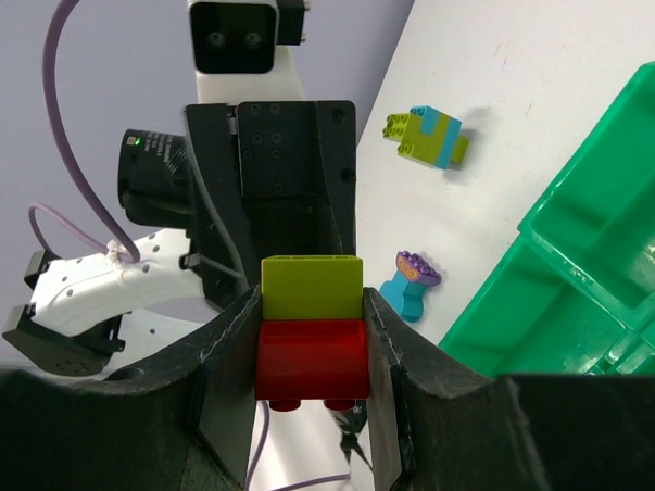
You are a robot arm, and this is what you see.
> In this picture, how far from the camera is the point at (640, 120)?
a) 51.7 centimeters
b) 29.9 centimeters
b
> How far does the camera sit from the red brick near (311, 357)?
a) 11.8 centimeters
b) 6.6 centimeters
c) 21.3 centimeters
a
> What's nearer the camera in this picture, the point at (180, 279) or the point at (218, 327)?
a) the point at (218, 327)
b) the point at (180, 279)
a
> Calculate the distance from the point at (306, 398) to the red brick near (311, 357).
1.1 centimeters
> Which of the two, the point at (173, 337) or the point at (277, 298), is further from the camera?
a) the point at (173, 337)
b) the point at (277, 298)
a
